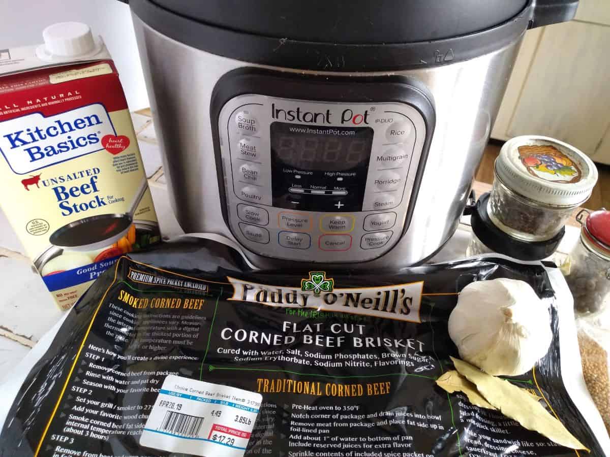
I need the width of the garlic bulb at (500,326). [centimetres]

6.7 centimetres

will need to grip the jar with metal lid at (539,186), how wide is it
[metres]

0.075 metres

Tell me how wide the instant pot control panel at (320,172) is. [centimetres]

13.9 centimetres

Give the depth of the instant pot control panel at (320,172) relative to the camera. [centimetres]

45.6 centimetres

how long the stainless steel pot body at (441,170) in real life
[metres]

0.232 metres

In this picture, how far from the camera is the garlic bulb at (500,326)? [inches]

17.9 inches

